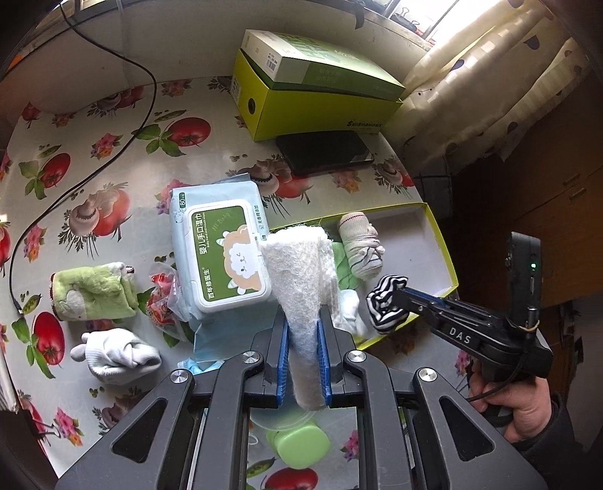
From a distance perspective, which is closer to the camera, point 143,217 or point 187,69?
point 143,217

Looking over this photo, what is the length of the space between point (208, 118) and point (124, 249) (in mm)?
236

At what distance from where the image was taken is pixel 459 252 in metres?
0.892

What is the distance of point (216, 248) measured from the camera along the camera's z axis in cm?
18.5

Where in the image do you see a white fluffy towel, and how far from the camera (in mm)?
[301, 271], 103 mm

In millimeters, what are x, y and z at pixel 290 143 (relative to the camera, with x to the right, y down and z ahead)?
(-15, -166, 324)

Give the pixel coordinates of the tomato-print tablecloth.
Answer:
(75,181)

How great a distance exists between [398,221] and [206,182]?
29.4cm

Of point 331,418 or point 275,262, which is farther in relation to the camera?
point 331,418

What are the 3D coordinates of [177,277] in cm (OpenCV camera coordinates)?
(-10.7, 2.2, 18.3)

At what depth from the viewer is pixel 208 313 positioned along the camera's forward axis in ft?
0.554

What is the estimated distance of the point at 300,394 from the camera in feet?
0.357

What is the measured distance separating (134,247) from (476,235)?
1.126 m

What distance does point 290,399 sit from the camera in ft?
0.565

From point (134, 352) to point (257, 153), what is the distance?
11.58 inches

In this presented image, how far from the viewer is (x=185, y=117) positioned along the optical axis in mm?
291

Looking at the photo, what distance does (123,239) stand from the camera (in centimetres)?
21.4

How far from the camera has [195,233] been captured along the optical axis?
0.603 ft

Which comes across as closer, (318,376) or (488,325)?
(318,376)
